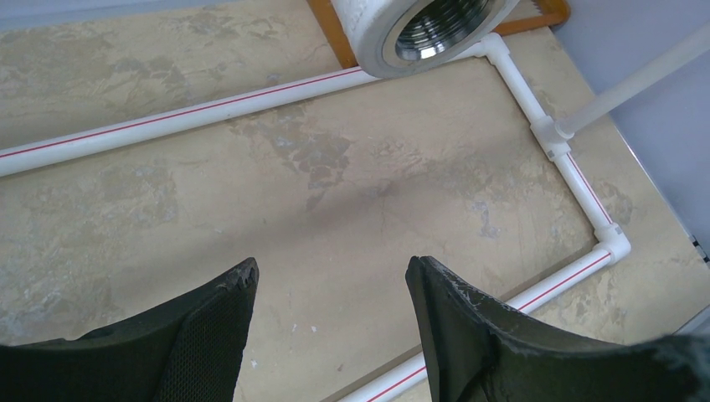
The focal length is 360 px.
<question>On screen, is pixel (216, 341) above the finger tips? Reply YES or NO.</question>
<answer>NO</answer>
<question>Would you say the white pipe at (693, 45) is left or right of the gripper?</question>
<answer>right</answer>
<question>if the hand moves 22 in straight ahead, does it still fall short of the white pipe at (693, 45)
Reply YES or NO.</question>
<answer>NO</answer>
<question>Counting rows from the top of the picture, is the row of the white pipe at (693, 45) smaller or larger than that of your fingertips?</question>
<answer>smaller</answer>
